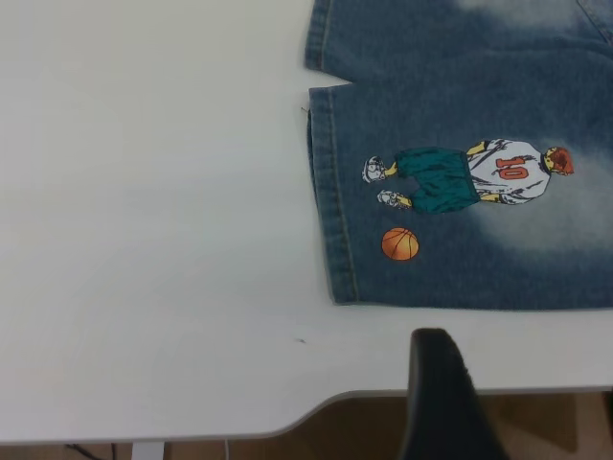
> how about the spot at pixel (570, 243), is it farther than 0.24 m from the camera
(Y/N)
Y.
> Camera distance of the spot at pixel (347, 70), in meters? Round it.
About 0.49 m from the camera.
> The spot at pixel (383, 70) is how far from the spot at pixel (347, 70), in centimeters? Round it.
The distance is about 3 cm.
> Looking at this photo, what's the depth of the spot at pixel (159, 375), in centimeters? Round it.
Looks like 38 cm.
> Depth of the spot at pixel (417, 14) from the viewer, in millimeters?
Looks like 514 mm.
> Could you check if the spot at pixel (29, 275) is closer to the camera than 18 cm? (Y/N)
N.
